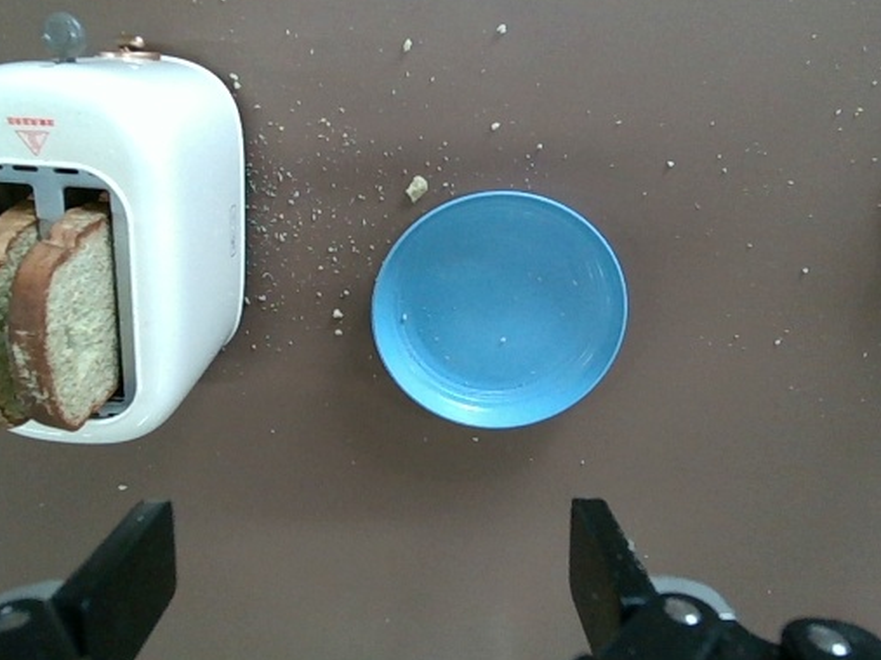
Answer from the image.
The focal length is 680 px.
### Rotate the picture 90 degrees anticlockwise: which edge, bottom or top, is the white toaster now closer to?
Bottom.

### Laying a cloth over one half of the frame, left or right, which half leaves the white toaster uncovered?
Right.

